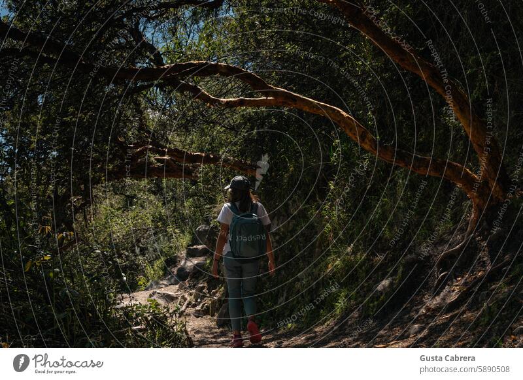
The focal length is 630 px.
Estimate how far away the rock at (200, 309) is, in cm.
1186.7
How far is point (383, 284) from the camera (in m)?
7.988
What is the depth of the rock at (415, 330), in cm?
625.0
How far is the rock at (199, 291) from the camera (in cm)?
1292.2
